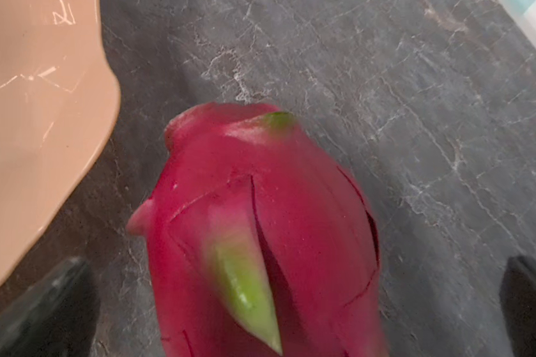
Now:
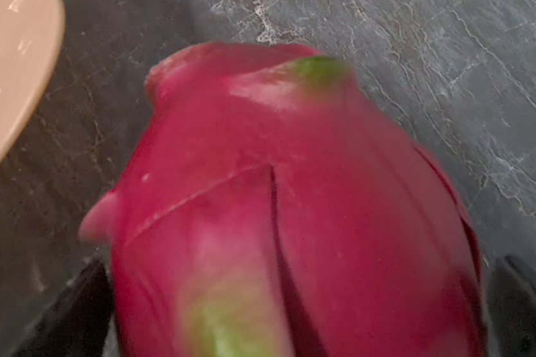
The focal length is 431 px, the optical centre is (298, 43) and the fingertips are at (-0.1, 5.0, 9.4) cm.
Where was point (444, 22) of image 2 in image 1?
[374, 85]
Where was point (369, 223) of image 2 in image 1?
[308, 204]
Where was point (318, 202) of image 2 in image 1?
[278, 194]
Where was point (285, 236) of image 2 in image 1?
[259, 212]
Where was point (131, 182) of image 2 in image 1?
[164, 190]
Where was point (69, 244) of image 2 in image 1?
[99, 247]
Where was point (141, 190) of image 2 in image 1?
[172, 194]
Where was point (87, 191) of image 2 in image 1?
[111, 210]
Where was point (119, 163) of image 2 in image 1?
[136, 189]
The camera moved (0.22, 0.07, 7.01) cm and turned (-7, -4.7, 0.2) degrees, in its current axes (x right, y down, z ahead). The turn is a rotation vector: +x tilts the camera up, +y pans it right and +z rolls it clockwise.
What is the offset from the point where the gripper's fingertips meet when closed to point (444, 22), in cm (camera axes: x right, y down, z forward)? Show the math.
In image 1: (374, 85)
Lens distortion: small
Without the rotation = (374, 85) rotated by (7, 4.7, -0.2) degrees = (411, 32)
Disparity in x = 411 − 444 = -33 px
Pixels from centre = 411 − 298 = 113 px
Depth = (focal length × move right − pixels from centre × move ahead) / disparity = (431 × 0.22 − 113 × 7.01) / (-33) = (94.82 − 792.13) / (-33) = -697.31 / (-33) = 21.1 cm
Right of the camera = (x − centre x) × depth / focal length = (444 − 298) × 21.1 / 431 = 7.1 cm
Down from the camera = (y − centre y) × depth / focal length = (22 − 43) × 21.1 / 431 = -1.0 cm
Offset = (right, down, depth) − fingertips = (7.1, -1.0, 21.1) − (-0.1, 5.0, 9.4) = (7.2, -6.0, 11.7) cm
Between the fingers? no
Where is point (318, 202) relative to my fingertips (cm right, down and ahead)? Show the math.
In image 1: (278, 194)
Lens distortion: small, but non-square pixels can throw off triangulation
Depth ≈ 8.0 cm
Right of the camera ≈ 0.4 cm
Down from the camera ≈ 2.8 cm
Offset = (right, down, depth) − fingertips = (0.4, 2.8, 8.0) − (-0.1, 5.0, 9.4) = (0.5, -2.2, -1.4) cm
Between the fingers? no
